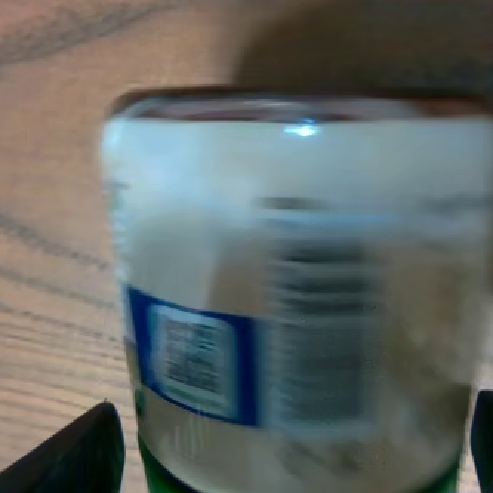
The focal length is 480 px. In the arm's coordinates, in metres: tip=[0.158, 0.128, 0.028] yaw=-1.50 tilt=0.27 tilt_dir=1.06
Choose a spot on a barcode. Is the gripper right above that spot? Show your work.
Barcode: at (323, 276)
Where the gripper would land: (286, 440)
Gap right in the picture ~ 0.009 m
Gap up in the picture ~ 0.038 m
Picture right, in the arm's axes = (cos(yaw), sin(yaw)) = (cos(-1.50), sin(-1.50)) = (0.071, -0.997)
Picture up, in the arm's axes = (-sin(yaw), cos(yaw)) = (0.997, 0.071)
Move = gap right * picture right + gap up * picture up = 0.009 * (0.071, -0.997) + 0.038 * (0.997, 0.071) = (0.039, -0.006) m
New position = tip + move = (0.158, 0.128) + (0.039, -0.006) = (0.197, 0.122) m
Length of the move = sqrt(0.039**2 + (-0.006)**2) = 0.039 m
Lined up (within 0.02 m)? 0.039 >= 0.02, so no
